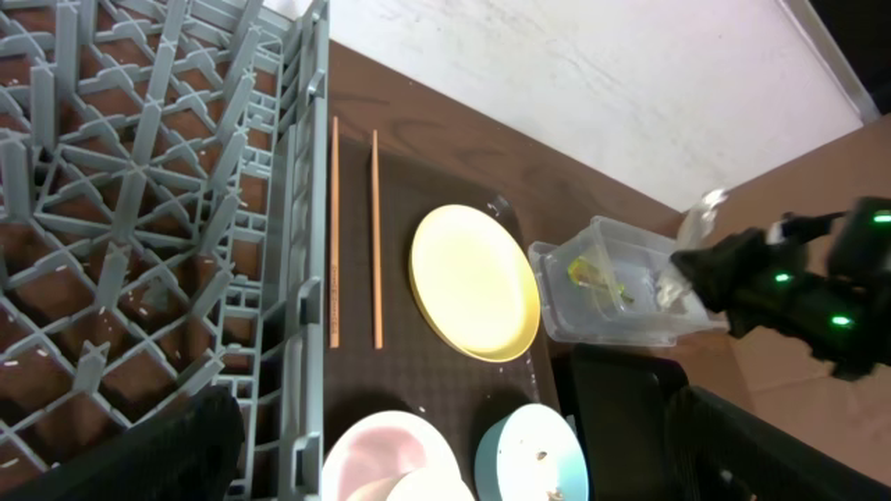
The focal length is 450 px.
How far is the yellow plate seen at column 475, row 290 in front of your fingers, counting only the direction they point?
368 millimeters from the fingertips.

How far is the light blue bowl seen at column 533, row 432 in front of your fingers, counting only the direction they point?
259 millimeters from the fingertips.

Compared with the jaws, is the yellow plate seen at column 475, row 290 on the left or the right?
Right, that's it.

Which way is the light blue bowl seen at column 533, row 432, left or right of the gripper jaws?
The light blue bowl seen at column 533, row 432? right.

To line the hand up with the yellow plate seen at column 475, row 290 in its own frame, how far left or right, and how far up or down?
Shift 29 millimeters right and 192 millimeters down.

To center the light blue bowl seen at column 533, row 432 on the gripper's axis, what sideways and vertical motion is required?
You'd move 86 millimeters right and 294 millimeters down.

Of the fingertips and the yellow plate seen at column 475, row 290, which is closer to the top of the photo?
The yellow plate seen at column 475, row 290 is closer to the top edge than the fingertips.

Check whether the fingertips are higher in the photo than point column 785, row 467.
Yes.

